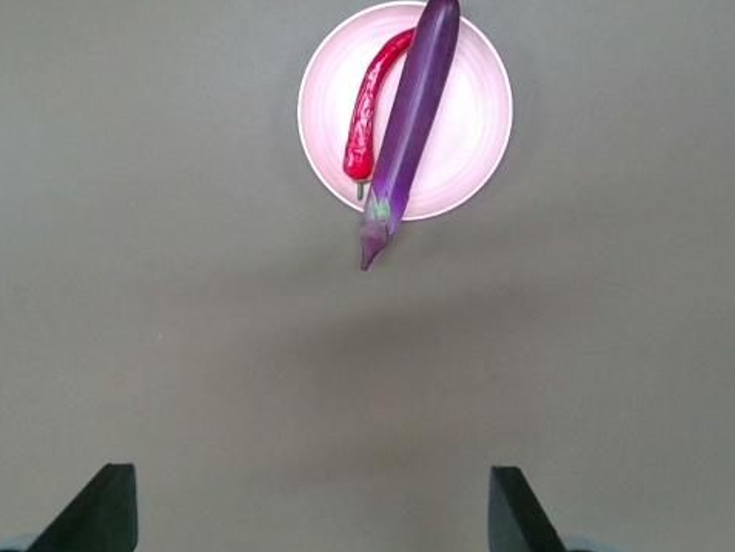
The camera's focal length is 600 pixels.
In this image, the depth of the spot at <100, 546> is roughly 130 millimetres.
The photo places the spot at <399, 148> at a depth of 529 millimetres.
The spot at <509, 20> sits 544 millimetres from the camera.
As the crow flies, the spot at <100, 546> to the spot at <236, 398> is 529 millimetres.
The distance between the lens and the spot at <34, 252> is 617 millimetres.
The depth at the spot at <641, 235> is 585 millimetres.
